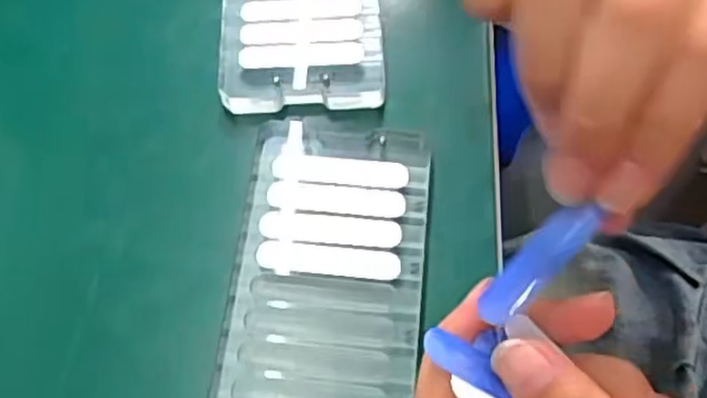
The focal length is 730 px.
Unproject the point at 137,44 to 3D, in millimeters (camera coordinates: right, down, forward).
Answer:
(-96, -69, 316)

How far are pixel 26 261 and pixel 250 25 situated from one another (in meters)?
0.130

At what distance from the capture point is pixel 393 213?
26.9 centimetres

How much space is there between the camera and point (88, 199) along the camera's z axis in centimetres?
28.5

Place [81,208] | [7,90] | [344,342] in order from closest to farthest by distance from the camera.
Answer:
[344,342], [81,208], [7,90]

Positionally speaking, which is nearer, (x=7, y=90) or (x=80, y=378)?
(x=80, y=378)

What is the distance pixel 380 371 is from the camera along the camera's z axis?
246mm

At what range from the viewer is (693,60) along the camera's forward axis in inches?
6.36

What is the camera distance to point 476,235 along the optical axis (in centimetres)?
28.2

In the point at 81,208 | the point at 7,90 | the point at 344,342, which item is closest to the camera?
the point at 344,342

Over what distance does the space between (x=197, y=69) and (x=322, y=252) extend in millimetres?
102

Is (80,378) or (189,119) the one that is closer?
(80,378)

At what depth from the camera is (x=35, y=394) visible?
0.254 m

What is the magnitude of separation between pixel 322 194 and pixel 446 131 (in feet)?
0.206

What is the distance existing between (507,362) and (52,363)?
0.164m

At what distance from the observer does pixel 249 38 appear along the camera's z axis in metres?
0.302

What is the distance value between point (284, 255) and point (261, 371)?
0.042 meters

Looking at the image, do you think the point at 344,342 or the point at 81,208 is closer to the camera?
the point at 344,342

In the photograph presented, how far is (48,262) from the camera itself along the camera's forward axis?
0.274m

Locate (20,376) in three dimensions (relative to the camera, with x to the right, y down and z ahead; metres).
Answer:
(-0.118, 0.063, 0.256)

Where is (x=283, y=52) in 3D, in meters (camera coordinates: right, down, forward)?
(-0.029, -0.061, 0.298)

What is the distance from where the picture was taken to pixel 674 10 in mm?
159
